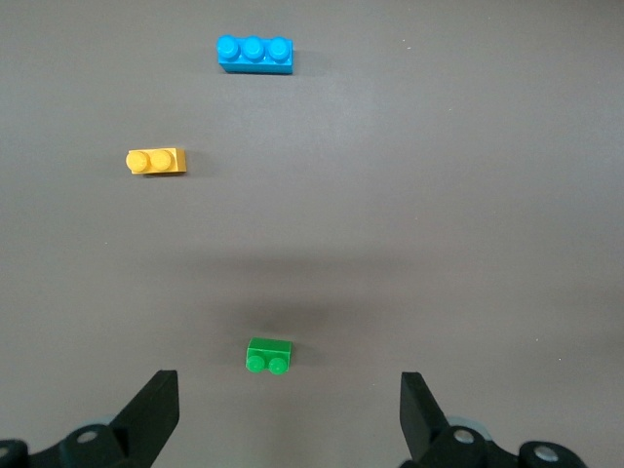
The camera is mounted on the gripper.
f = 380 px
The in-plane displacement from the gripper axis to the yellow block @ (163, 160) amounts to 0.19 m to the left and 0.13 m up.
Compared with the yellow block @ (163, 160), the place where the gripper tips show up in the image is lower.
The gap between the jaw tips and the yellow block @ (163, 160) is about 0.41 m.
